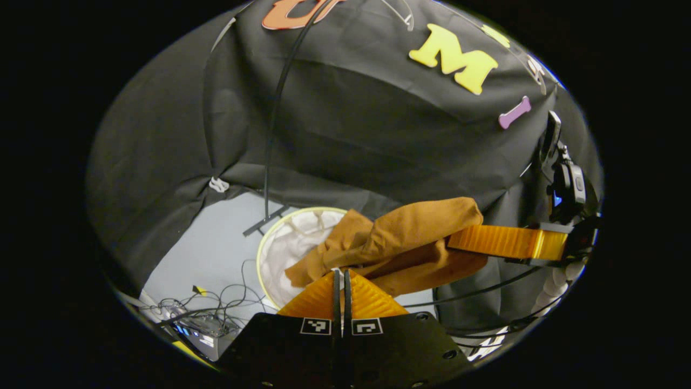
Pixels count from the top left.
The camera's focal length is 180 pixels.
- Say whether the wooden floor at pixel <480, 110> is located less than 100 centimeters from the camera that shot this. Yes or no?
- I can't find the wooden floor in this picture.
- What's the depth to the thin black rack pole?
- 33.4 centimeters, roughly.
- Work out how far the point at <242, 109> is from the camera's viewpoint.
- Its depth is about 58.3 centimeters.
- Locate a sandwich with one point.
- I can't find the sandwich in this picture.
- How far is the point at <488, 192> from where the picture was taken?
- About 71.7 centimeters.
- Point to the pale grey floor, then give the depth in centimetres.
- <215, 248>, 63.1 centimeters
